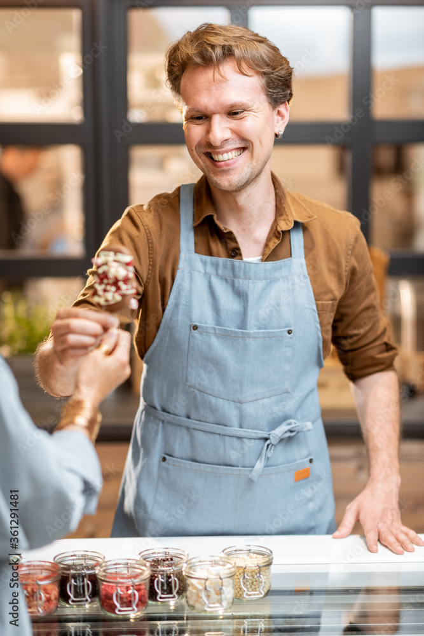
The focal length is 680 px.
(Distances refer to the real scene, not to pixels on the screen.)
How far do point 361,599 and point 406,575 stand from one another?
0.47 feet

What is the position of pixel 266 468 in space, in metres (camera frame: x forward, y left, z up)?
(1.44, -0.11, -0.32)

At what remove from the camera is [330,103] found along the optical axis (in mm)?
3498

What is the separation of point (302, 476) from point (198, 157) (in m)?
0.72

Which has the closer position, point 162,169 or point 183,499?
point 183,499

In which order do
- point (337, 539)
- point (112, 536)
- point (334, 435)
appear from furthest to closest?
point (334, 435) → point (112, 536) → point (337, 539)

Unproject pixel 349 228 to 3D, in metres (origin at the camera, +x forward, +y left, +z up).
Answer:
(1.60, -0.32, 0.21)

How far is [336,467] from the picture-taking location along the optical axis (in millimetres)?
2807

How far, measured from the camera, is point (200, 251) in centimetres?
149

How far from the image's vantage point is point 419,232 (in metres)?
3.54

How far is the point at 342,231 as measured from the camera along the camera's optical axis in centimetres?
158

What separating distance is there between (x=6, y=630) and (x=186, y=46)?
111 cm

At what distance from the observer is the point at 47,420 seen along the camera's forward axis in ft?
9.51

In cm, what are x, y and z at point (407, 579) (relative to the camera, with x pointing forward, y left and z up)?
(117, -33, -45)

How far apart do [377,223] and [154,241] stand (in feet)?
7.66

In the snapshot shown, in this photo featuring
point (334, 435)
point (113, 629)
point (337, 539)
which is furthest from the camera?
point (334, 435)

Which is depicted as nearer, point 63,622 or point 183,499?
point 63,622

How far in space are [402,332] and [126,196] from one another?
1.55 m

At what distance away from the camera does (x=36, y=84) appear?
3.39 m

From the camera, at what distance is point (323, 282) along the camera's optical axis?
1.53 m

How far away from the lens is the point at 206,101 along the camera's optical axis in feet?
4.41

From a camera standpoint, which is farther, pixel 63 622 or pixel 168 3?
pixel 168 3

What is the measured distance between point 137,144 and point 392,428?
221 centimetres
